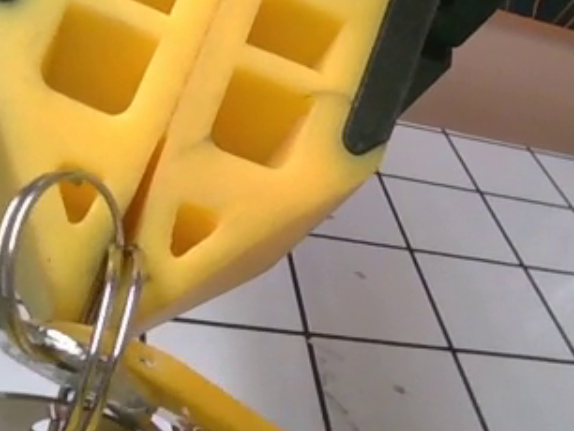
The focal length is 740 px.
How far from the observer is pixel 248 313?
1.474 ft

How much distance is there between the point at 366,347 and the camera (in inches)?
17.99

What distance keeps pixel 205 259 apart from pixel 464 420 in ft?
1.26

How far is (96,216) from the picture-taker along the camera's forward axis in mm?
79

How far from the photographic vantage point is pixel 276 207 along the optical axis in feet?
0.28

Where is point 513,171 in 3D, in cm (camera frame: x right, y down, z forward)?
(22.0, -4.3, 72.3)

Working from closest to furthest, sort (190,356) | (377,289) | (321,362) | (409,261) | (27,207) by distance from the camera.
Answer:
(27,207) → (190,356) → (321,362) → (377,289) → (409,261)

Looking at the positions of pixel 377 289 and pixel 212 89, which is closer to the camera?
pixel 212 89

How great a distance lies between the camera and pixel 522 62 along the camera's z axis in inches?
31.36

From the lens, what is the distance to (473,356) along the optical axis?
481 mm

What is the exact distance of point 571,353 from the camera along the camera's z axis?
1.698 feet

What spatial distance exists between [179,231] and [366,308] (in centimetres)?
41.4

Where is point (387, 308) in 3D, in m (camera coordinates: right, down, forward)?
(0.067, 0.062, 0.495)

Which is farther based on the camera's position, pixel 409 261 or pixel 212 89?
pixel 409 261

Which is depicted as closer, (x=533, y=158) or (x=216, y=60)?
(x=216, y=60)

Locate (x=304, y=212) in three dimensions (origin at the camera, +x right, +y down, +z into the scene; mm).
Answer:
(2, 0, 88)

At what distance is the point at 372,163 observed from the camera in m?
0.09

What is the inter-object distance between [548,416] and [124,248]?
17.15 inches

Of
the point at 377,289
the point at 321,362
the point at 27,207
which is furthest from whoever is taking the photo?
the point at 377,289

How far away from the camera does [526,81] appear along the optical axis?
81.1 centimetres

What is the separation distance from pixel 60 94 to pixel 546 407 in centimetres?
44.8

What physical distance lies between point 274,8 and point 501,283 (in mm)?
503
